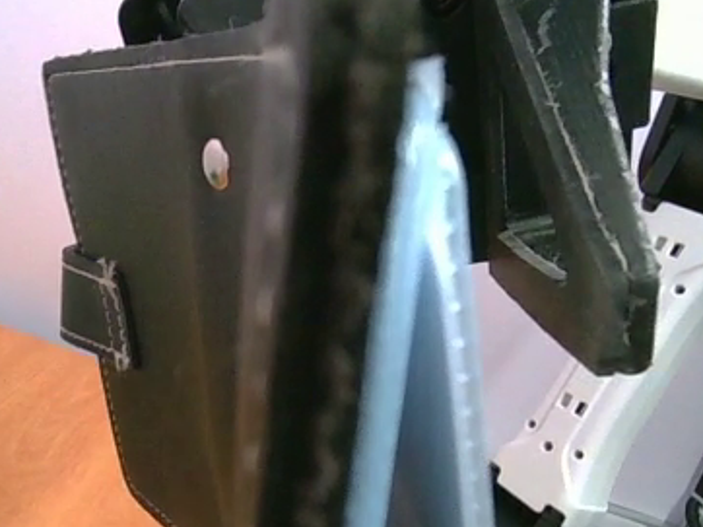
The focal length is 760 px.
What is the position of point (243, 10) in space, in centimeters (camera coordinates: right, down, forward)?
(-1.9, -4.4, 13.5)

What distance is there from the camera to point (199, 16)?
13.7 centimetres

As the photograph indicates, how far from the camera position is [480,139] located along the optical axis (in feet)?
0.457

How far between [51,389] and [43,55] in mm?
337

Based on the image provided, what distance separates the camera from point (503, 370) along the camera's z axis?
0.790 meters

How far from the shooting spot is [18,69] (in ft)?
2.486

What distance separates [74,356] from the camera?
0.774m

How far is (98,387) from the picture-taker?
0.727 m

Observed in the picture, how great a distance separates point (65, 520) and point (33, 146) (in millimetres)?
413

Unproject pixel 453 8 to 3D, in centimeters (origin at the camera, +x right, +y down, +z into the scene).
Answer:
(1.6, -4.2, 13.2)

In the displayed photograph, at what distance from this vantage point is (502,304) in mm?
772

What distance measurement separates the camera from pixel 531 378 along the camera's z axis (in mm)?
789

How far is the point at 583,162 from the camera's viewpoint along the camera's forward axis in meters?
0.101

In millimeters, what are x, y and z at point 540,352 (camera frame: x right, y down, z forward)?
(187, 90, 781)
